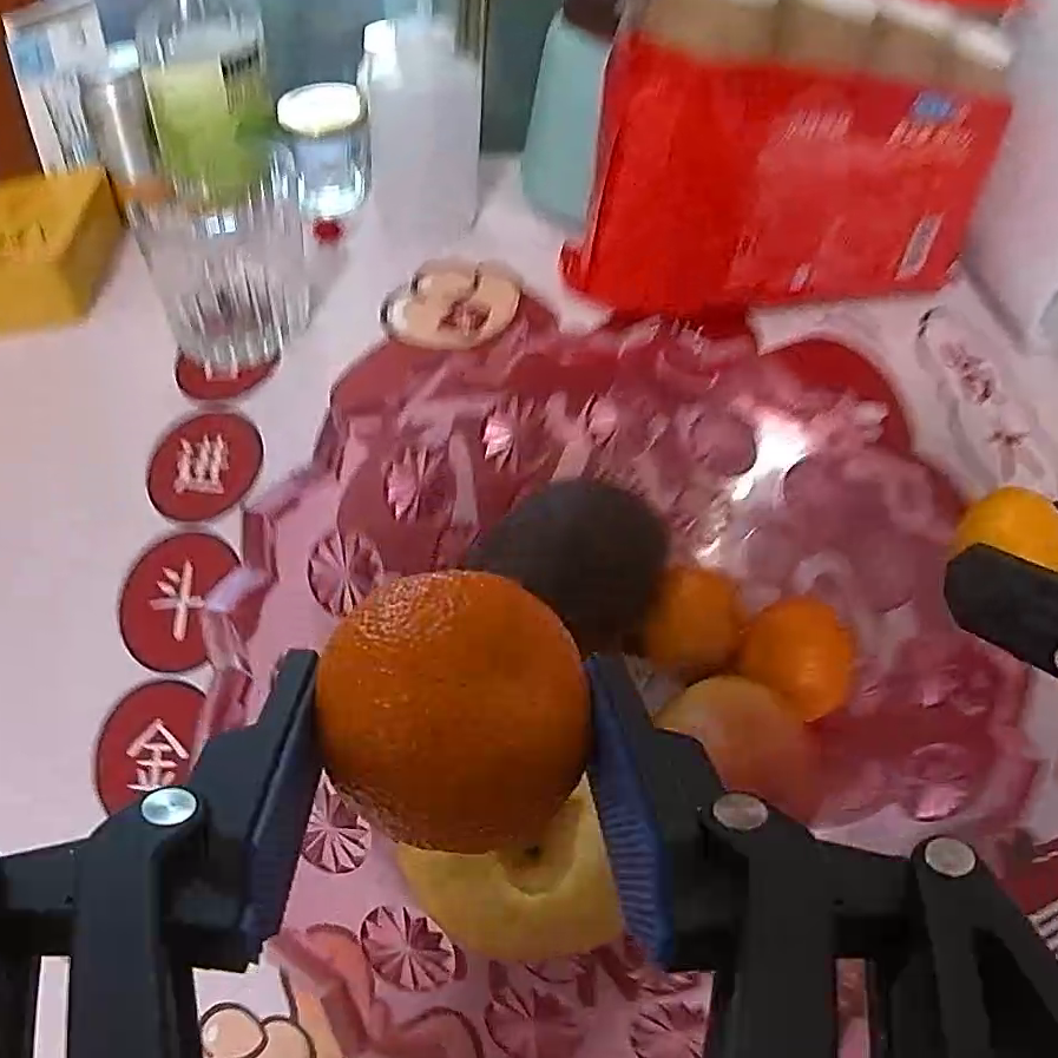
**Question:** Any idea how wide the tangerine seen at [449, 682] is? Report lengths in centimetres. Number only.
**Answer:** 3.9

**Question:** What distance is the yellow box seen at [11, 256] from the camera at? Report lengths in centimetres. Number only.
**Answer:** 33.8

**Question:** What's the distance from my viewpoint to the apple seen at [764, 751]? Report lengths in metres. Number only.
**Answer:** 0.183

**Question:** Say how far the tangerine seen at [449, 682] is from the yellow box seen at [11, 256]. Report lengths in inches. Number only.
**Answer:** 14.8

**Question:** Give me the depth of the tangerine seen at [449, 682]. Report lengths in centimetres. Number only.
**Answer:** 9.5

